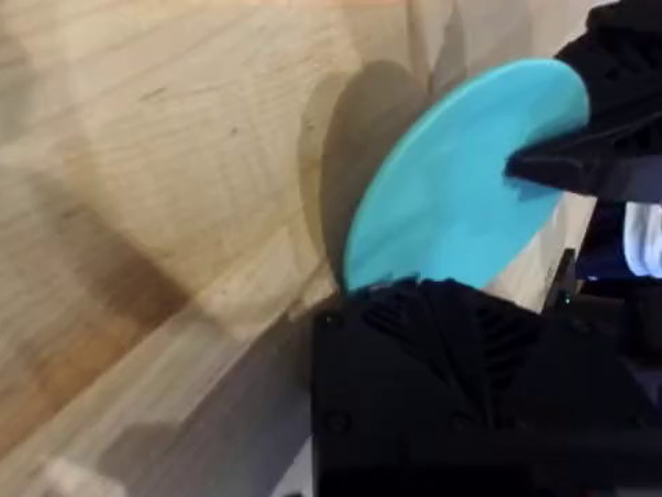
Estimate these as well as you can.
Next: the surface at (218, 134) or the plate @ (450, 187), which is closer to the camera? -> The surface at (218, 134).
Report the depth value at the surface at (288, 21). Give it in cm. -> 14.5 cm.
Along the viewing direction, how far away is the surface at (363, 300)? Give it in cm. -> 17.2 cm.
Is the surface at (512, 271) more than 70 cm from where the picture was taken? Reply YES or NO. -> NO.
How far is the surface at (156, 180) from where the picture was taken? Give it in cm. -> 11.1 cm.
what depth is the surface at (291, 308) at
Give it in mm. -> 160 mm.
